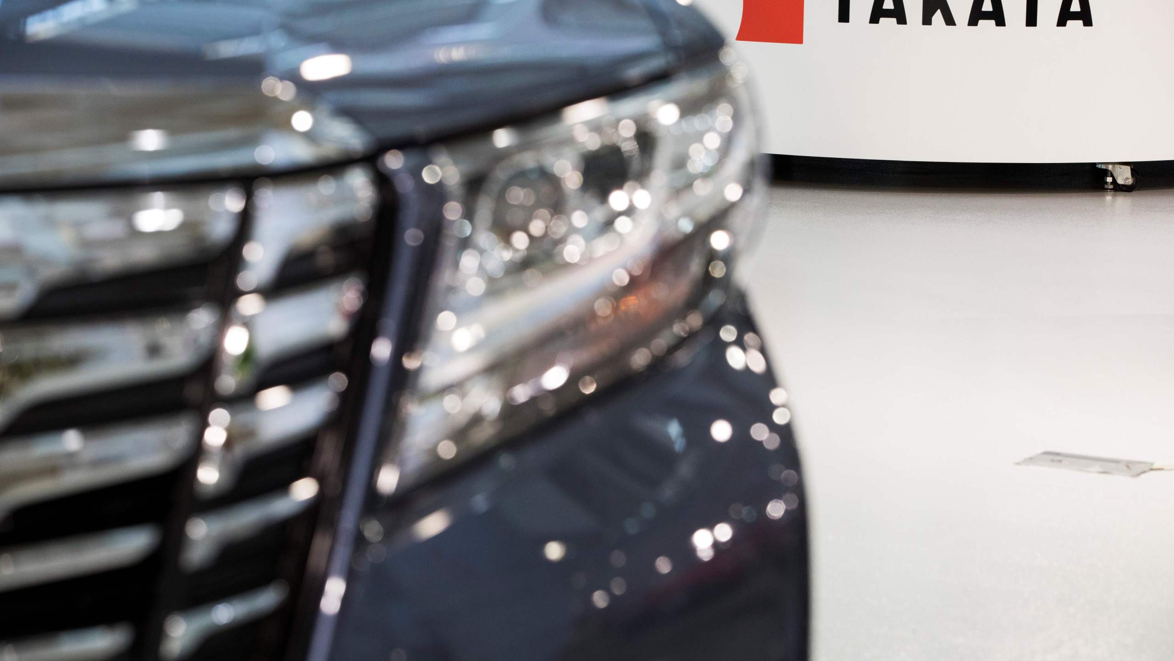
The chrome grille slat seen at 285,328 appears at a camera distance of 1.427 m.
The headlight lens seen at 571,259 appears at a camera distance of 1.582 m.
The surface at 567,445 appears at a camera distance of 1.579 m.
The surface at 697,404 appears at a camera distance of 1.683 m.
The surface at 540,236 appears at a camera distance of 1.560 m.
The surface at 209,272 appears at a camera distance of 1.393 m.
